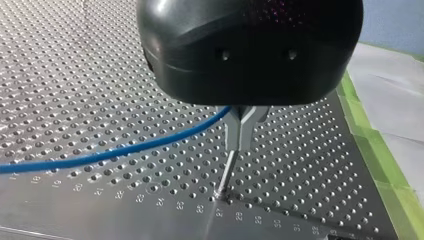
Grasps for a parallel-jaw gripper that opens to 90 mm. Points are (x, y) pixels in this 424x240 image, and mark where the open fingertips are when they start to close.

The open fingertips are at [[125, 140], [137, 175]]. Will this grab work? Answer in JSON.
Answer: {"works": true}

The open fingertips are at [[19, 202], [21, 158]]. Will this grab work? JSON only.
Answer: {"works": false, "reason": "slips"}

